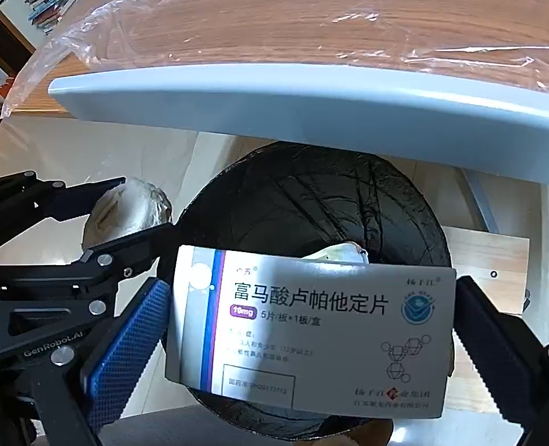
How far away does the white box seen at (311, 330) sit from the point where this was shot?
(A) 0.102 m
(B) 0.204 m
A
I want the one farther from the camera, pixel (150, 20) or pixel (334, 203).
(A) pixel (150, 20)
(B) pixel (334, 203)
B
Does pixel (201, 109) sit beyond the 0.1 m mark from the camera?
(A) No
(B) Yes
B
